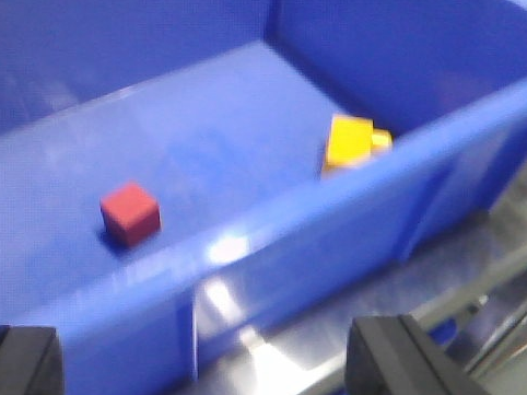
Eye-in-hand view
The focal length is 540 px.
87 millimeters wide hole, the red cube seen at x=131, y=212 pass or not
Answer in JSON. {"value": true}
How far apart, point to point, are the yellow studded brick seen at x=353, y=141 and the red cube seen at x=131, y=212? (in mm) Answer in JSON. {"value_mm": 203}
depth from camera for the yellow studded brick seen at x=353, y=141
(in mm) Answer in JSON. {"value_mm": 473}
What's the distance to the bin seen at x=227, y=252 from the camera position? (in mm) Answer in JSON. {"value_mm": 254}
